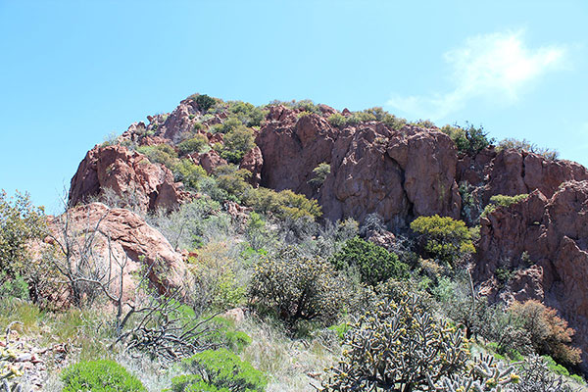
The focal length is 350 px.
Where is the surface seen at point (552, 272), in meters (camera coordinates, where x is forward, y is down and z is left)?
(16.81, 3.68, -12.34)

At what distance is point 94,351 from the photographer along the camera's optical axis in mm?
4855

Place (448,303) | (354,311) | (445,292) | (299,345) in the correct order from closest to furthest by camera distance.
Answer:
(299,345), (354,311), (448,303), (445,292)

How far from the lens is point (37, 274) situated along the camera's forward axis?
21.9 ft

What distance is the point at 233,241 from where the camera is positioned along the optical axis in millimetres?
16156

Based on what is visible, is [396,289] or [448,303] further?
[448,303]

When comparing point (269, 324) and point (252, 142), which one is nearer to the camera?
point (269, 324)

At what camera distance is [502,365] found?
3.20 meters

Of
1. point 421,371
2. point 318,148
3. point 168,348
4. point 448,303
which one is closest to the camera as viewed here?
point 421,371

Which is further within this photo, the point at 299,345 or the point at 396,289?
the point at 396,289

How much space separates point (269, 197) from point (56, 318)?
1896 centimetres

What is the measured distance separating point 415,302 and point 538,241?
16.4m

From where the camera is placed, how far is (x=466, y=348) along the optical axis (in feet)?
13.9

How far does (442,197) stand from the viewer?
2347 cm

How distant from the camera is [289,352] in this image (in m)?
7.05

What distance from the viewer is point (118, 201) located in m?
17.6

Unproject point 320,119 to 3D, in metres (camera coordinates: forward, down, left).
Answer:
(29.64, -6.48, -2.27)

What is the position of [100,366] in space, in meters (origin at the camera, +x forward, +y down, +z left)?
(3.80, 1.83, 2.09)

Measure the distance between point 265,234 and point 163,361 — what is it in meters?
15.0

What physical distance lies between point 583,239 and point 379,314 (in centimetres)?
1677

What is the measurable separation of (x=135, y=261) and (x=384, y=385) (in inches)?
254

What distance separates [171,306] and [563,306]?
17.2 m

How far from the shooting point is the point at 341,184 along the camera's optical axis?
2508 centimetres
